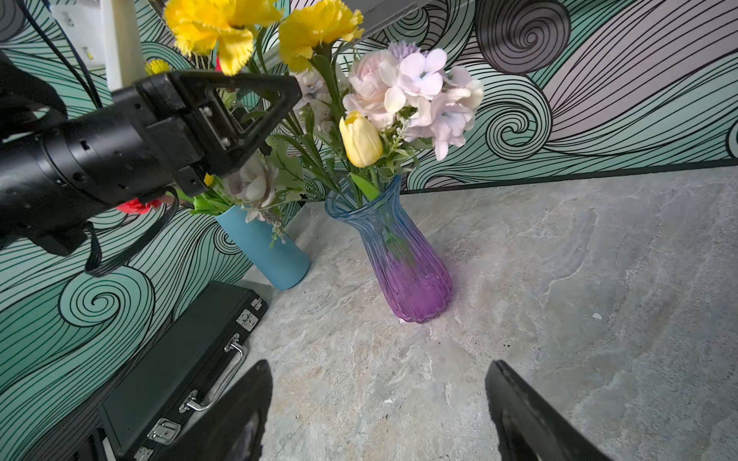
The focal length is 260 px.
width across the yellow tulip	0.030 m
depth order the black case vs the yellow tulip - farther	the black case
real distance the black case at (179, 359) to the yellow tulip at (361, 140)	0.553 m
